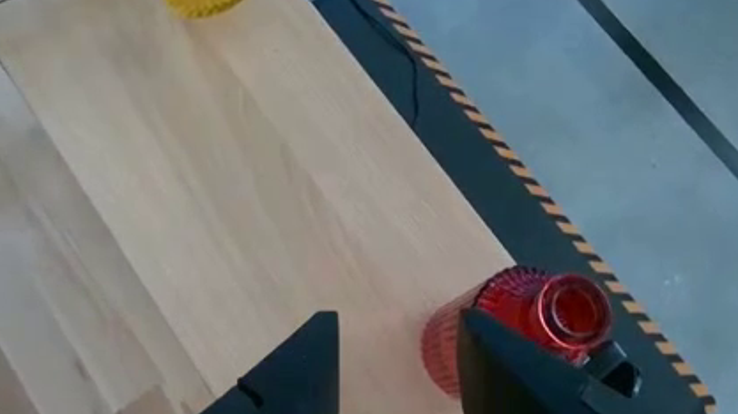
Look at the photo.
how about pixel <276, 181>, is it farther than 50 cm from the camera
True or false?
False
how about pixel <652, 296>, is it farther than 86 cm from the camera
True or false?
True
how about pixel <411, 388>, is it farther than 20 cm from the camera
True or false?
True
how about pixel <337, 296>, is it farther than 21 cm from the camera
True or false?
True
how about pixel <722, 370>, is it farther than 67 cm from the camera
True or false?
True
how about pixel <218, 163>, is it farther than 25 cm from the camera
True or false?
True
